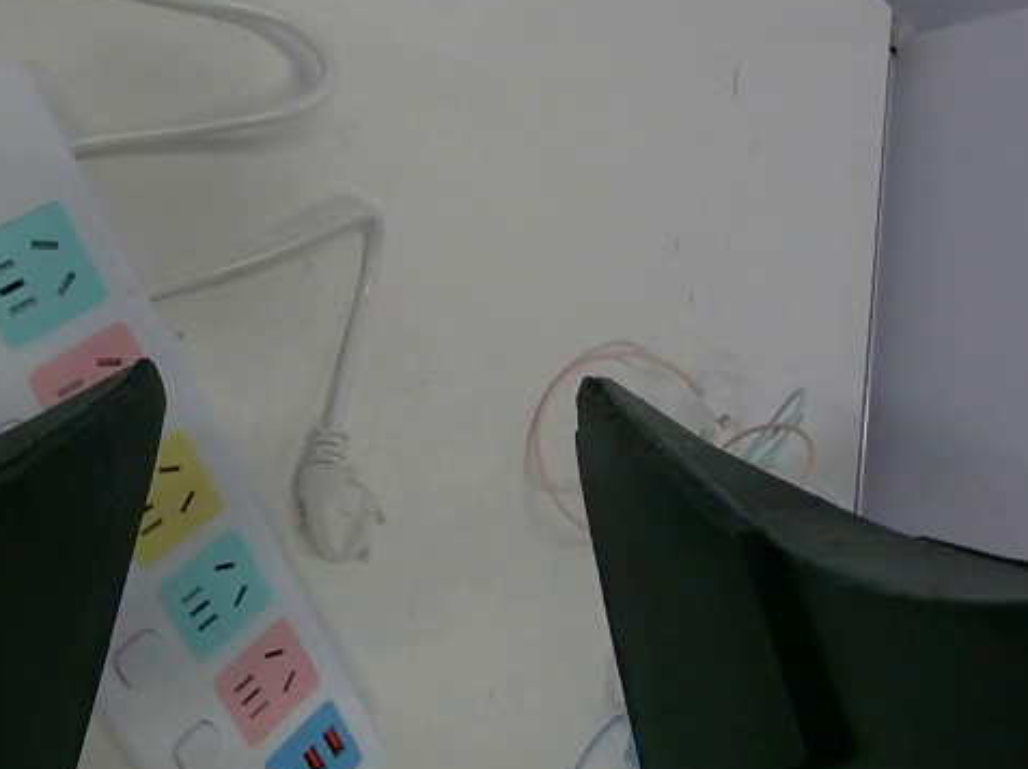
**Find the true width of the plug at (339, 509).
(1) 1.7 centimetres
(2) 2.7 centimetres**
2

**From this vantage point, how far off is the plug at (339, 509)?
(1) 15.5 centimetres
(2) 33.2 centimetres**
2

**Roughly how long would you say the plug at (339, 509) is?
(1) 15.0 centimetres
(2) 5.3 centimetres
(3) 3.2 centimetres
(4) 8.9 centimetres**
2

